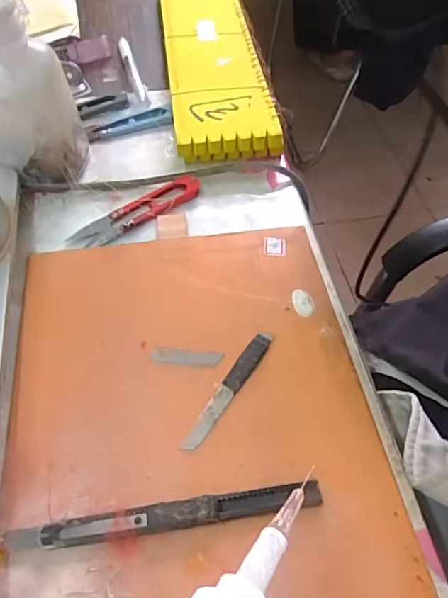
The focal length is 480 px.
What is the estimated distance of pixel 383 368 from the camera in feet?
1.188

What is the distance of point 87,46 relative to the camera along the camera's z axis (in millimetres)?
455

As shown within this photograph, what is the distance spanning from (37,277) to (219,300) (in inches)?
4.71

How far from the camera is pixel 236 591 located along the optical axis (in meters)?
0.123

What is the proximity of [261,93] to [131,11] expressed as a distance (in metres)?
0.224

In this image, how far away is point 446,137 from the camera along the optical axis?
1331mm

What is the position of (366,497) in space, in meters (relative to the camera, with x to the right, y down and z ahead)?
(0.068, 0.094, 0.228)

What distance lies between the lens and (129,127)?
15.66 inches

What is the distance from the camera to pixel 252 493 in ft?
0.746

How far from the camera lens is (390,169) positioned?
1.396 metres

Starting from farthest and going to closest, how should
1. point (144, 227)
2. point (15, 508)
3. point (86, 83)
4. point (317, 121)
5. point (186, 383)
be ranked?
point (317, 121), point (86, 83), point (144, 227), point (186, 383), point (15, 508)

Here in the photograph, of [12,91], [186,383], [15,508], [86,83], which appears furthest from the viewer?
[86,83]

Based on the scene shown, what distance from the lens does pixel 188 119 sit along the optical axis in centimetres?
36.9

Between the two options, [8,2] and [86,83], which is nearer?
[8,2]

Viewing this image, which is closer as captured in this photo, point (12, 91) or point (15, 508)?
point (15, 508)

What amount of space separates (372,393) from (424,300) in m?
0.161

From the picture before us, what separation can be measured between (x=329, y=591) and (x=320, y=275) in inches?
6.90

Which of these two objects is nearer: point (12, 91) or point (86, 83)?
point (12, 91)

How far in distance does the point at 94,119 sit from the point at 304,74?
4.530 feet

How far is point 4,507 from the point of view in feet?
0.742

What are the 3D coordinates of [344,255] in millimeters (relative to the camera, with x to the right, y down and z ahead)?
(309, -112, 1223)

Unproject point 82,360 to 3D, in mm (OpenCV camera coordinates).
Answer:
(-80, 35, 271)

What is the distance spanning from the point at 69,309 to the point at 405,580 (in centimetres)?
22.4
